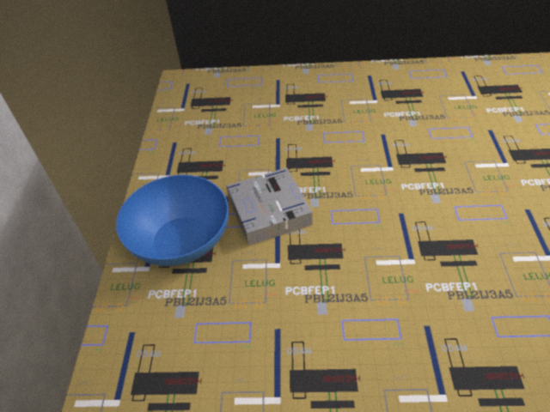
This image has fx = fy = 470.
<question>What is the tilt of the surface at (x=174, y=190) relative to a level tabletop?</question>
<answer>62°</answer>
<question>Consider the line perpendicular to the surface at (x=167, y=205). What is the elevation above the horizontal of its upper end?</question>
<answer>45°</answer>
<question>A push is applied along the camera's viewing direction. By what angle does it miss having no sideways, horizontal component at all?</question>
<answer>42°</answer>
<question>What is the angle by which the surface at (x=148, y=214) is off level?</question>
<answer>48°</answer>
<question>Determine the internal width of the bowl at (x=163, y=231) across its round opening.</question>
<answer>125mm</answer>
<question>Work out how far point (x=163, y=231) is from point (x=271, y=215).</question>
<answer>136mm</answer>
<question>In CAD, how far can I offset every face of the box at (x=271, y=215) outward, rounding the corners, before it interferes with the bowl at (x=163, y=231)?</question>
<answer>14mm</answer>
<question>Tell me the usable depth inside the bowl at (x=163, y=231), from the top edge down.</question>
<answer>45mm</answer>
